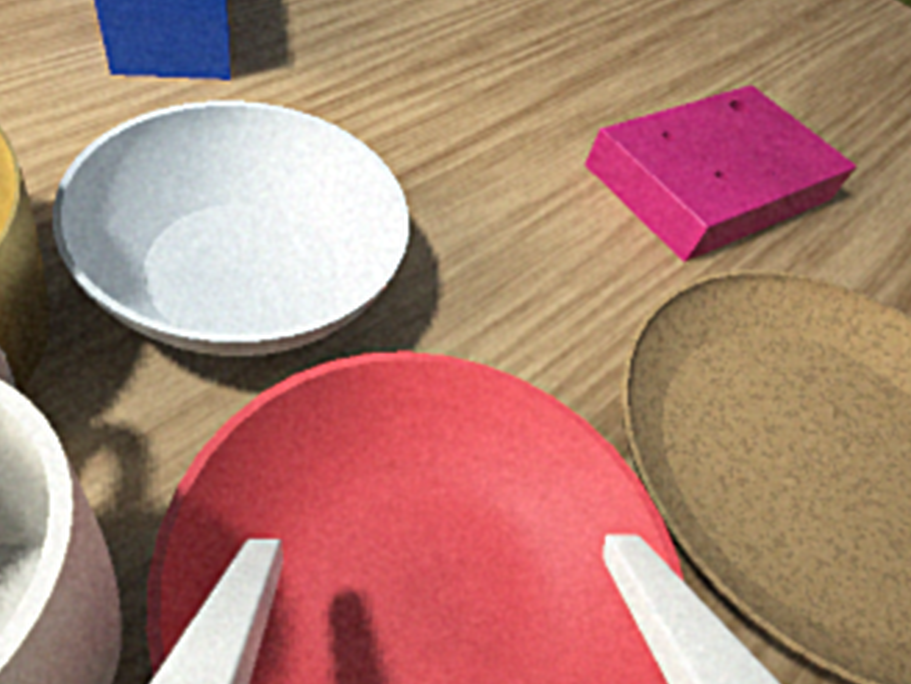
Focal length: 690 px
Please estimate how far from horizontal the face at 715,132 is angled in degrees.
roughly 0 deg

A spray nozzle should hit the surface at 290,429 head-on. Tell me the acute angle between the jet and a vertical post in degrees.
roughly 49 deg

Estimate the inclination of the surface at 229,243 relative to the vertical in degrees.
roughly 90 deg

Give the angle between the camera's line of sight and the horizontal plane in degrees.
roughly 50 deg

